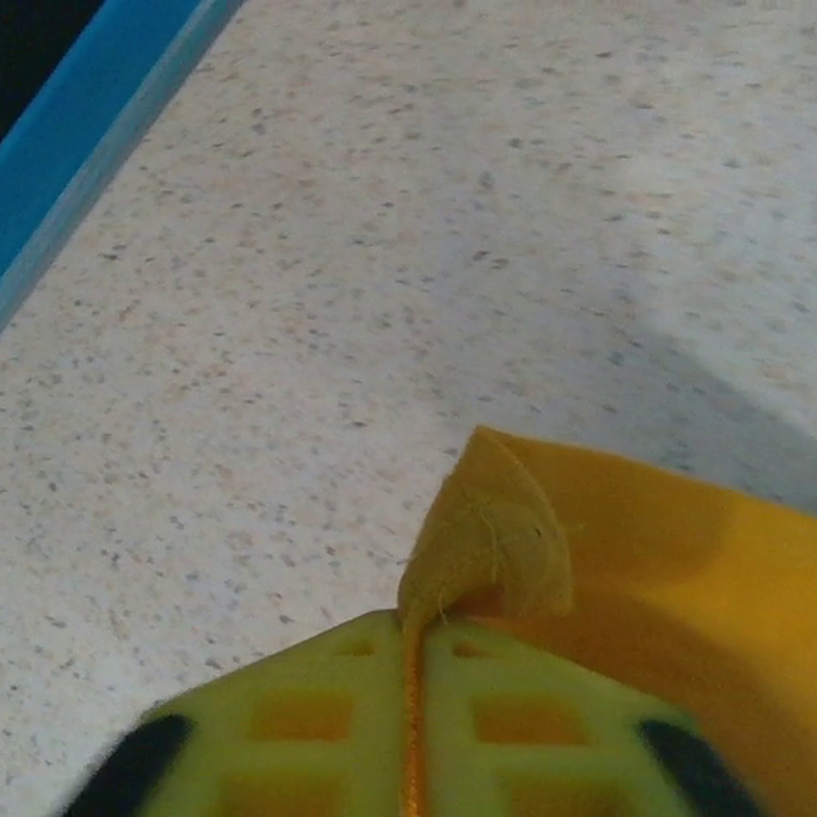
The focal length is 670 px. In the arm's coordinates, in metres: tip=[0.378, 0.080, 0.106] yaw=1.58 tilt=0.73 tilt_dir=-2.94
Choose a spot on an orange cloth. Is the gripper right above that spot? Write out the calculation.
Orange cloth: pixel (795, 628)
Going straight down, the gripper lands at: (473, 611)
Gap right in the picture ≈ 0.079 m
Gap up in the picture ≈ -0.003 m
Picture right, in the arm's axes = (cos(yaw), sin(yaw)) = (cos(1.58), sin(1.58)) = (-0.009, 1.000)
Picture up, in the arm's axes = (-sin(yaw), cos(yaw)) = (-1.000, -0.009)
Move = gap right · picture right + gap up · picture up = 0.079 · (-0.009, 1.000) + (-0.003) · (-1.000, -0.009) = (0.002, 0.079) m
New position = tip + move = (0.378, 0.080) + (0.002, 0.079) = (0.380, 0.159) m
Distance to move = √(0.002² + 0.079²) = 0.079 m
Lined up (within 0.02 m)? 0.079 ≥ 0.02, so no
